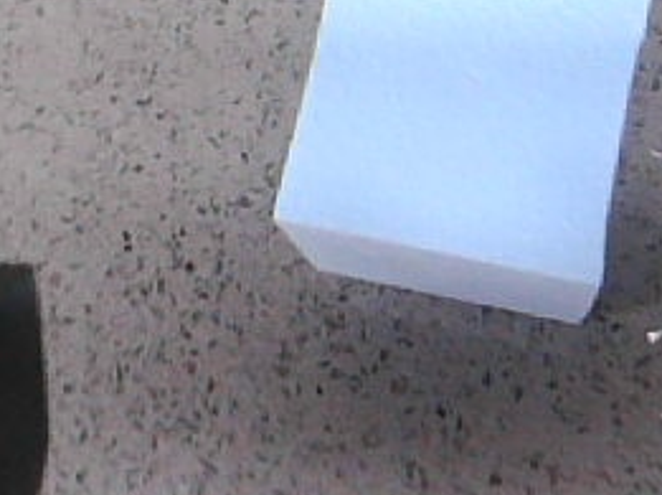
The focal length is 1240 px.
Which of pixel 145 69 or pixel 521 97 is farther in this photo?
pixel 145 69

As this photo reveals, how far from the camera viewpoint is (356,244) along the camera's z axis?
23.0 centimetres

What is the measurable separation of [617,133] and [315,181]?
54 millimetres

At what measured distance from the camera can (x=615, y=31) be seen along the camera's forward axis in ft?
0.722

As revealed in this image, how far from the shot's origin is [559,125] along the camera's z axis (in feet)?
0.715

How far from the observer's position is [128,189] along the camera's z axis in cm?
29.2

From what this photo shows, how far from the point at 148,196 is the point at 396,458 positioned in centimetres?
8.1

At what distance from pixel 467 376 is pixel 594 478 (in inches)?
1.31

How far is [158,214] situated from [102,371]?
3.6 cm

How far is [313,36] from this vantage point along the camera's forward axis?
0.293m

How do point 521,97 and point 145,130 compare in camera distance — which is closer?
point 521,97

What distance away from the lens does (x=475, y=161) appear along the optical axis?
0.219 metres

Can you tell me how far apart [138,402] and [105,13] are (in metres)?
0.091

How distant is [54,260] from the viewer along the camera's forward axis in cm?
29.1

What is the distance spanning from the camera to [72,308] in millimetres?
288

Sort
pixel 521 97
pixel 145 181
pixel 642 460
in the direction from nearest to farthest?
pixel 521 97
pixel 642 460
pixel 145 181

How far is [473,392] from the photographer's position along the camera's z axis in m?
0.273

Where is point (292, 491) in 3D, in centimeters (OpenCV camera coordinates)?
(-0.7, 5.0, 27.4)

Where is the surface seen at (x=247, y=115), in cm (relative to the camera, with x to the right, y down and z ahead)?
(-2.0, -3.1, 29.1)

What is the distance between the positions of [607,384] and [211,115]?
0.108 meters

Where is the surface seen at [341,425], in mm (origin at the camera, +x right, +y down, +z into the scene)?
(3, 37, 275)

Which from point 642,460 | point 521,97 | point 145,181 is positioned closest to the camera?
point 521,97
